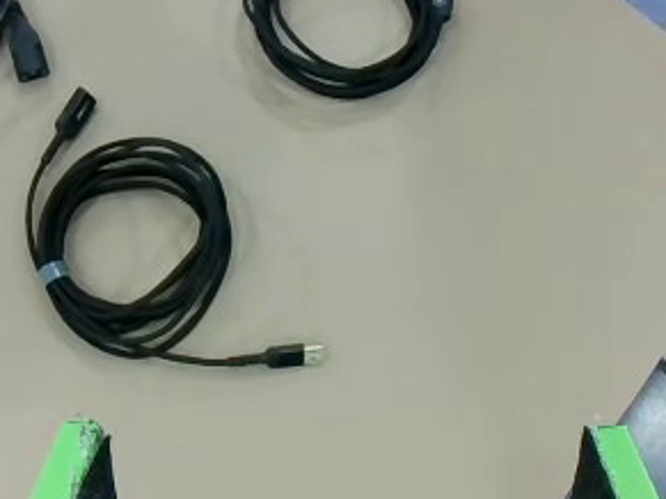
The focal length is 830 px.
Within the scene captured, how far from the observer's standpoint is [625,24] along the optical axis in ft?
2.032

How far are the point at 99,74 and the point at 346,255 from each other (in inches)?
8.38

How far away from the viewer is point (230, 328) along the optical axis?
19.94 inches

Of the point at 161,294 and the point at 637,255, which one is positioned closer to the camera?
the point at 161,294

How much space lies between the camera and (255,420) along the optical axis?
48.9 centimetres

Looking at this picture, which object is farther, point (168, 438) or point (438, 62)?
point (438, 62)

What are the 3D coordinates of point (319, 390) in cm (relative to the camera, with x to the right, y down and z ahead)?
(-0.8, 8.5, 49.9)

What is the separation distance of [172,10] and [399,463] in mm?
350

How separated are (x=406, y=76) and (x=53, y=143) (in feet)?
0.793

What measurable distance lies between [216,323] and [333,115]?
0.537ft

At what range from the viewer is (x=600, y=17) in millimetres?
619

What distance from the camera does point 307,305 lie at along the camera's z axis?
20.32 inches

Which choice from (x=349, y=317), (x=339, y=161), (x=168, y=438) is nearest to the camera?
(x=168, y=438)

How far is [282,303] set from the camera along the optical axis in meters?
0.515

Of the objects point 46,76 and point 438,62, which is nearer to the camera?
point 46,76

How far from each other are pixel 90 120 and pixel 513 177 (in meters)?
0.290

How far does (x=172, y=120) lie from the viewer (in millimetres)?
550

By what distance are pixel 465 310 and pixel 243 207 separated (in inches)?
6.15

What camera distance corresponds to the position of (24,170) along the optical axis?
1.726ft

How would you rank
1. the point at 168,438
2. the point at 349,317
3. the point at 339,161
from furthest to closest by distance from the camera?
1. the point at 339,161
2. the point at 349,317
3. the point at 168,438

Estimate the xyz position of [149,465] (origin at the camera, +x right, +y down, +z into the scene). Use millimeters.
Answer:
(-107, 128, 473)

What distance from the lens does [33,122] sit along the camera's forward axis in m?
0.538

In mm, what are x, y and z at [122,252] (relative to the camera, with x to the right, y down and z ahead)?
(-132, 3, 515)
